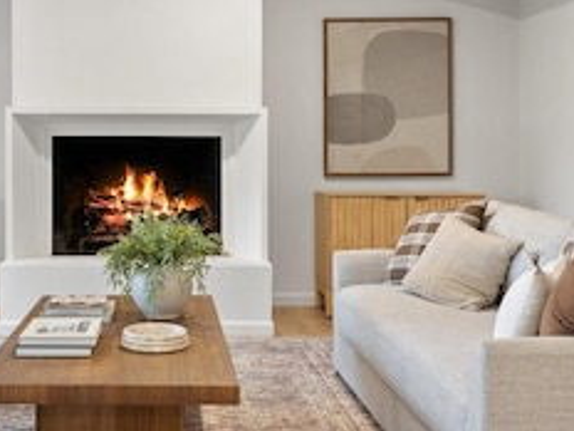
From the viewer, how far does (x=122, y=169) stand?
17.5 ft

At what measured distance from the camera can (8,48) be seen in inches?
211

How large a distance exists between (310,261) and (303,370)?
172 centimetres

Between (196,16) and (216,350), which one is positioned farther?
(196,16)

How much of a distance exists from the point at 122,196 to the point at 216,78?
98 cm

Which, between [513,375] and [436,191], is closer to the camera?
[513,375]

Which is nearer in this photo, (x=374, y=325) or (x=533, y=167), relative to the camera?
(x=374, y=325)

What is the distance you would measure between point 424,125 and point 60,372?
3.88 metres

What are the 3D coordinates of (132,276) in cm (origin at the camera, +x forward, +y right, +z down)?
(316, -58, 23)

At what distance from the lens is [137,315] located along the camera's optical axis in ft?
11.0

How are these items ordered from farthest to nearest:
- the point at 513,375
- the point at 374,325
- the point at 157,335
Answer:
the point at 374,325 → the point at 157,335 → the point at 513,375

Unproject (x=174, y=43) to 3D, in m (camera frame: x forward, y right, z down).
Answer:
(5.02, -0.68, -1.03)

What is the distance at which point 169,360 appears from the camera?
266cm

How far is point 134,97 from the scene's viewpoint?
500 centimetres

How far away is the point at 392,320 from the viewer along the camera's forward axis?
10.9ft

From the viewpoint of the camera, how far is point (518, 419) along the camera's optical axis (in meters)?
2.25

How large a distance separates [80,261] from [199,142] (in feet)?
3.57

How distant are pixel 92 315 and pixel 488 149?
358 centimetres

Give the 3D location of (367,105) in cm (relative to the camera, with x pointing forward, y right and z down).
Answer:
(578, 51, -73)

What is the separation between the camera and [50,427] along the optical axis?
2.53 metres

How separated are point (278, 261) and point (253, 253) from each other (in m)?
0.62

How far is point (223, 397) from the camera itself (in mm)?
2386

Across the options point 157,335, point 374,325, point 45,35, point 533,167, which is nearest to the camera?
point 157,335
